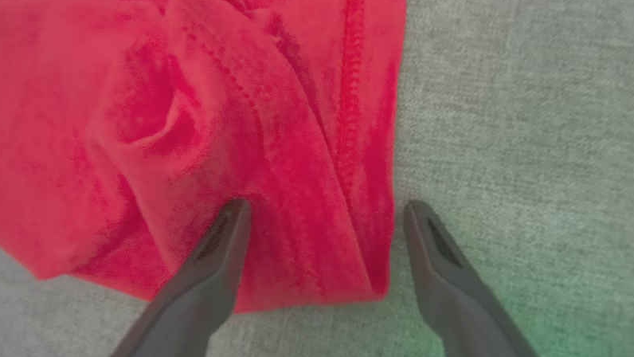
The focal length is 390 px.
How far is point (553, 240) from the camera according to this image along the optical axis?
0.09 meters

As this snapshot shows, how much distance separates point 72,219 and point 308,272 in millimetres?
70

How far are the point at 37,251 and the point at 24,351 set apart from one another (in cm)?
3.8

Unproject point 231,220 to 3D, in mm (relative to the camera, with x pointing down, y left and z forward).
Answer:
(10, 21, 96)

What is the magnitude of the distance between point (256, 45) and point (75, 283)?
0.09 metres

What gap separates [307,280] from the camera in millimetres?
104

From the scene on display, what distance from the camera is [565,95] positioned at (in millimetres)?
96

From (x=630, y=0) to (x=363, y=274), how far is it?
0.322 ft

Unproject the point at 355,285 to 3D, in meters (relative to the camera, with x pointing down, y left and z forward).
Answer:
(0.027, -0.010, 0.101)

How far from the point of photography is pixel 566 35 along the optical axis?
0.10 metres

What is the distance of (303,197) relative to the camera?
103mm

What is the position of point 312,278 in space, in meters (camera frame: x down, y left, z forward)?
(0.026, 0.001, 0.104)

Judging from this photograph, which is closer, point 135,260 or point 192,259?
point 192,259

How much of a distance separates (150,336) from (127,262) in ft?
0.18

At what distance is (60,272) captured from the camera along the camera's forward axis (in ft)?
0.38

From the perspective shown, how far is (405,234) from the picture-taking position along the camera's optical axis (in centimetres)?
9.8

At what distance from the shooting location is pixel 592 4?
97mm

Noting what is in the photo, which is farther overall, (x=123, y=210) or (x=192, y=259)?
(x=123, y=210)

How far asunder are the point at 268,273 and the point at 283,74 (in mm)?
53

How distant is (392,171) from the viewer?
10.3 cm
